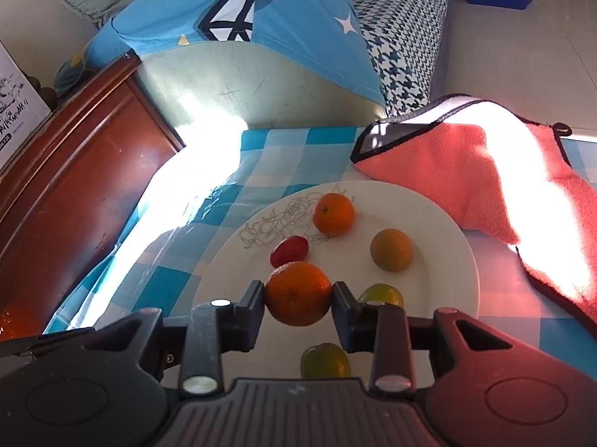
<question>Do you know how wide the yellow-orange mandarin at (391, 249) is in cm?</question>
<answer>2.8 cm</answer>
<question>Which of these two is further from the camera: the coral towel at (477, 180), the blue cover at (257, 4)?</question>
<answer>the blue cover</answer>
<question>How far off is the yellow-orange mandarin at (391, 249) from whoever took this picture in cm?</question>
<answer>19.6 cm</answer>
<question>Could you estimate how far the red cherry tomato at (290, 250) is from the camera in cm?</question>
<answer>23.7 cm</answer>
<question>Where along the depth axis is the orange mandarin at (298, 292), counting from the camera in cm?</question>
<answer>13.3 cm</answer>
